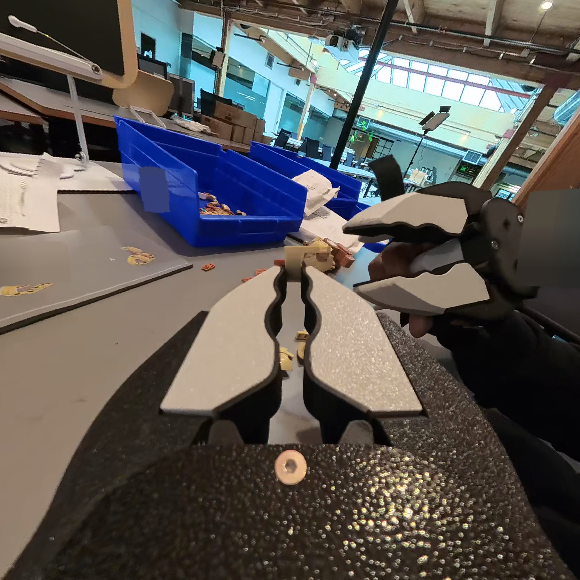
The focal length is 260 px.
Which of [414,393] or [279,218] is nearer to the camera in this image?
[414,393]

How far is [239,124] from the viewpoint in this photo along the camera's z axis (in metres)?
2.508

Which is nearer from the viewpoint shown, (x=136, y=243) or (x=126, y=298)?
(x=126, y=298)

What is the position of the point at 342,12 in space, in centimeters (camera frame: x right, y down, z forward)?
(94.7, -500.2, 465.7)

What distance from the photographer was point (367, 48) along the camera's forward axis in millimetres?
4964

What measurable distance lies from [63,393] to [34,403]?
13mm

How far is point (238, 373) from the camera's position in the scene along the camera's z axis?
0.236 ft

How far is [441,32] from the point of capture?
428.5cm

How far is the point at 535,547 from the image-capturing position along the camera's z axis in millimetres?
42

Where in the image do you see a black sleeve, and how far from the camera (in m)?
(520, 383), 0.265 m

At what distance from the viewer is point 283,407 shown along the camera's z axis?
19.9 centimetres

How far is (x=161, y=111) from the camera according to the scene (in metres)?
1.793

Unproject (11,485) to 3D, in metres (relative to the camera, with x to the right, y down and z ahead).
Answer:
(-0.130, 0.091, 0.123)

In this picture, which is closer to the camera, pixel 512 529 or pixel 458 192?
pixel 512 529

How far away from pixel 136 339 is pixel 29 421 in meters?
0.075

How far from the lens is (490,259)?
0.172m

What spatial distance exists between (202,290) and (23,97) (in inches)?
71.11

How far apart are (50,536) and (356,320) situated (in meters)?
0.085
